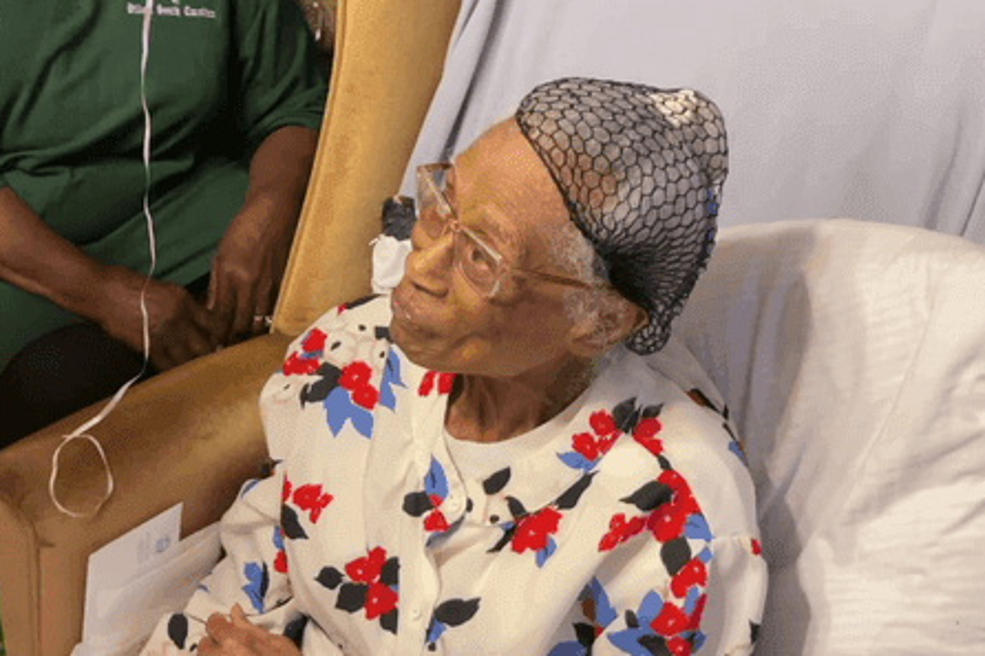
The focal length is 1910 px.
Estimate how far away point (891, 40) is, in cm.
190.2
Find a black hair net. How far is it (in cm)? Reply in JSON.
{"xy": [634, 184], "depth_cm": 152.9}
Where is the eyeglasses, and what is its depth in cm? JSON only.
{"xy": [467, 239], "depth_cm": 158.6}
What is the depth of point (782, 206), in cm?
196.2
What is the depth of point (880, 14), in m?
1.906
